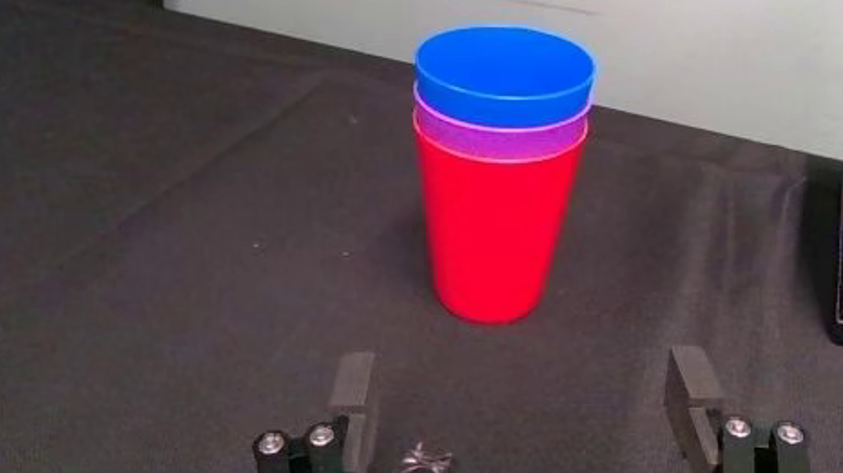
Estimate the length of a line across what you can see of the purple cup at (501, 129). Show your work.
Physical size ~ 5.7 cm
Opposite edges: (418, 121), (582, 137)
Size in the image = sqrt((582 - 418)**2 + (137 - 121)**2) = 165 px
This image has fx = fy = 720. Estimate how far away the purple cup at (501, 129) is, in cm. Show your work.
Depth = focal length * physical size / size in the image = 720 * 5.7 / 165 = 24.9 cm
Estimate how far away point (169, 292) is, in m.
0.290
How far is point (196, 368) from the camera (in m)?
0.257
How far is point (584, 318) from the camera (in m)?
0.290
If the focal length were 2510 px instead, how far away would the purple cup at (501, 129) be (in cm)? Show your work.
Depth = focal length * physical size / size in the image = 2510 * 5.7 / 165 = 86.7 cm
